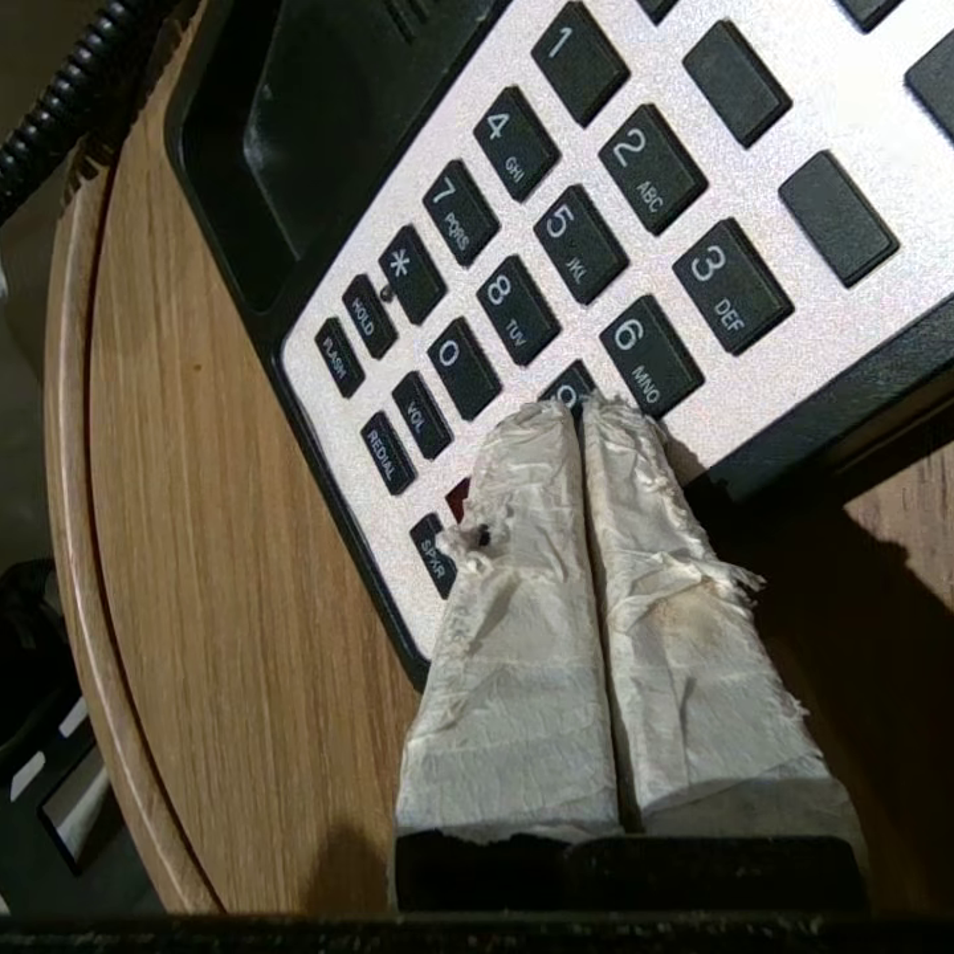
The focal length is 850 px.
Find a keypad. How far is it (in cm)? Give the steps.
Location: (660, 180)
Edge pixels: (621, 190), (682, 146)
Apparent size = sqrt((682 - 621)^2 + (190 - 146)^2) = 75 px
Physical size ≈ 1.0 cm
Distance from the camera = focal length * physical size / apparent size = 850 * 1.0 / 75 = 11.3 cm
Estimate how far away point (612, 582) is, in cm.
9.3
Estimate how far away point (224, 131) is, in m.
0.201
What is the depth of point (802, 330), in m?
0.108
